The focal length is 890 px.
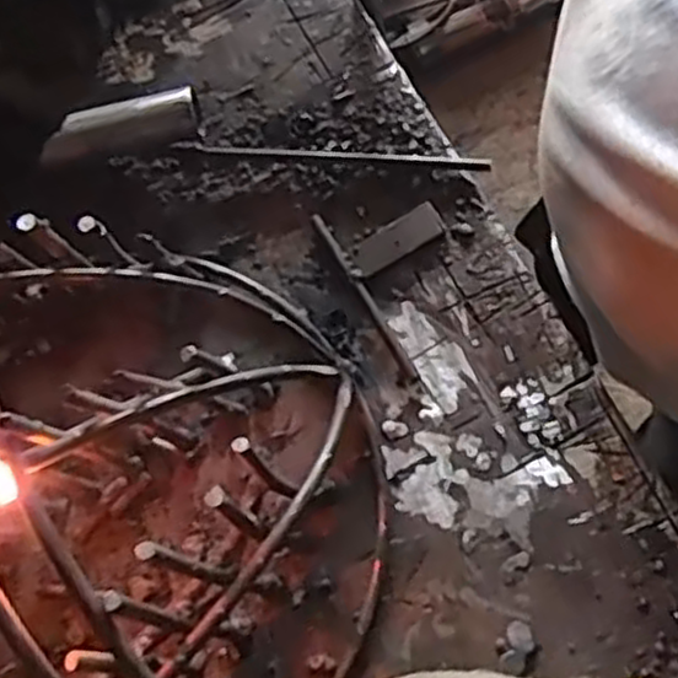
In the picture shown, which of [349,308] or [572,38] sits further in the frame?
[349,308]

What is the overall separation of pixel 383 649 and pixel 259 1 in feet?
0.990

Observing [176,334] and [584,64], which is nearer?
[584,64]

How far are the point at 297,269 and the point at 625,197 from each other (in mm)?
149

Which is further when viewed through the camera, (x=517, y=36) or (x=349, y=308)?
(x=517, y=36)

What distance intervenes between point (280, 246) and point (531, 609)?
18.0cm

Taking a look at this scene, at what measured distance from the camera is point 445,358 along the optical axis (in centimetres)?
36.5

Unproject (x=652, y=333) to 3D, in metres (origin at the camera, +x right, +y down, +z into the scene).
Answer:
(0.125, -0.002, 0.350)

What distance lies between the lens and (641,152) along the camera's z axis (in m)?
0.287

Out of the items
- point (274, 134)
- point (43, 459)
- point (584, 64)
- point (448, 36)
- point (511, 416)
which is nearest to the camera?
point (43, 459)

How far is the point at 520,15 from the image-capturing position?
53.85 inches

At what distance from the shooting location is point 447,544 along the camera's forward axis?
0.344 meters

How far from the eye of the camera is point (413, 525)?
348mm

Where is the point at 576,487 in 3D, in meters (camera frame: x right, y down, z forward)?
(0.091, 0.056, 0.341)

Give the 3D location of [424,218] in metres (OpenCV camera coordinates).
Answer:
(0.037, -0.052, 0.379)

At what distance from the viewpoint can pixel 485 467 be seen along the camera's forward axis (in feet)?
1.147

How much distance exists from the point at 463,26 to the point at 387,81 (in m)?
1.041

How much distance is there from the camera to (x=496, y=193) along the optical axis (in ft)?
4.376

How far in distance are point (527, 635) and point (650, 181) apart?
0.168 m

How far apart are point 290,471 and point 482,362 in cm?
8.8

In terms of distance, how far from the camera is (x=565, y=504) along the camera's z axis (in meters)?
0.341

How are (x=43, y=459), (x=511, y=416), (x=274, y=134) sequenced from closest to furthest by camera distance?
(x=43, y=459)
(x=511, y=416)
(x=274, y=134)

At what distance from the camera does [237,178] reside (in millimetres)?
406
